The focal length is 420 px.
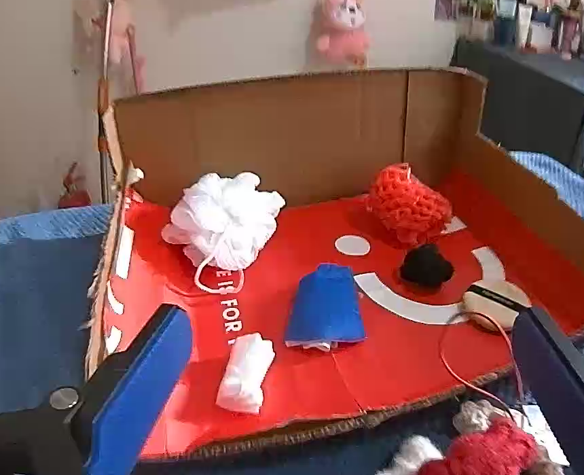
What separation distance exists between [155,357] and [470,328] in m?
0.255

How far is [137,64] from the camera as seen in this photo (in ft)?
3.765

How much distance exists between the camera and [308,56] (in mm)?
1249

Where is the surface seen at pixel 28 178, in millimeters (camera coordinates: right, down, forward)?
(-999, -189, 1339)

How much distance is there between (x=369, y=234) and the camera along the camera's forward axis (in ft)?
1.282

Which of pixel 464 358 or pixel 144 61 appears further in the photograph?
pixel 144 61

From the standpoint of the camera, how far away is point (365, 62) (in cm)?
123.3

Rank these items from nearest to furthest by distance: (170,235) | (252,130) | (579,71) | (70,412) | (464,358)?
1. (70,412)
2. (464,358)
3. (170,235)
4. (252,130)
5. (579,71)

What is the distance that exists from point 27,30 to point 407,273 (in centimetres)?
137.6

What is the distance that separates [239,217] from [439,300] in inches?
6.88

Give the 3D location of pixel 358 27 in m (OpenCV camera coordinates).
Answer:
(0.189, -0.629, 1.137)

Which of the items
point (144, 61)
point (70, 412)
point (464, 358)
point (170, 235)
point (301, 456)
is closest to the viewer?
point (70, 412)

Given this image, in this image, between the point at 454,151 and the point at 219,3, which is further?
the point at 219,3

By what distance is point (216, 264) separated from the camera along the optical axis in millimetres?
338

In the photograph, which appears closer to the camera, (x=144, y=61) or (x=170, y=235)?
(x=170, y=235)

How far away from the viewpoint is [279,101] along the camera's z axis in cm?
36.5

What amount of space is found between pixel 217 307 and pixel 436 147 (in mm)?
283

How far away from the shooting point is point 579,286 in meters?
0.280

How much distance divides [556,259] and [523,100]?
86.5cm

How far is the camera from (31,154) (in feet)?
4.226

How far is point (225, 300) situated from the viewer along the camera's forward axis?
328 mm

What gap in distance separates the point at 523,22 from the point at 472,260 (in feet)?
4.039

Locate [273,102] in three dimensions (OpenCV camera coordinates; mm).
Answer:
(-19, -121, 364)
